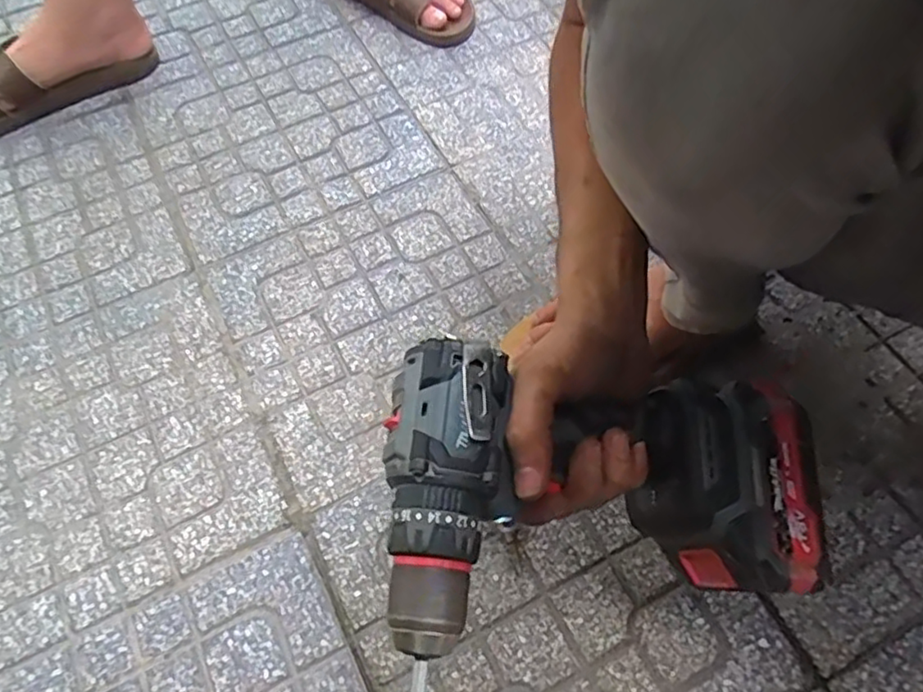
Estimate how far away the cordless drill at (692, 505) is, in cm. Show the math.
Endpoints: (393, 502), (822, 502)
Physical size ≈ 24.0 cm
Size in the image = 822 − 393 = 429 px
Focal length ≈ 640 px
Depth = focal length × physical size / size in the image = 640 × 24.0 / 429 = 35.8 cm
